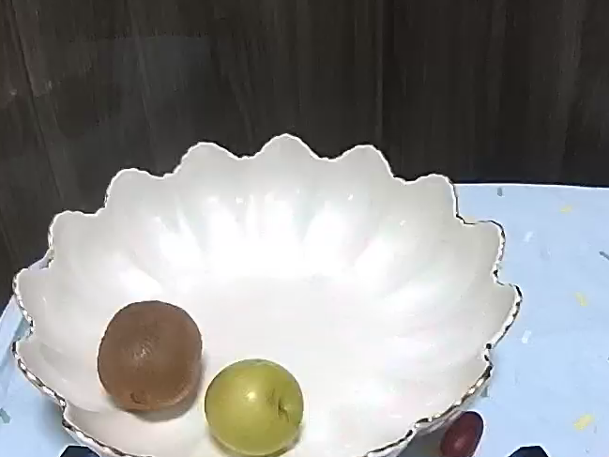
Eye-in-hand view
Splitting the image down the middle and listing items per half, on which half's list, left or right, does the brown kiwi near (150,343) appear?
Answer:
Left.
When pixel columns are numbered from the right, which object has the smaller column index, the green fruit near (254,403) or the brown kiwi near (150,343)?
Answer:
The green fruit.
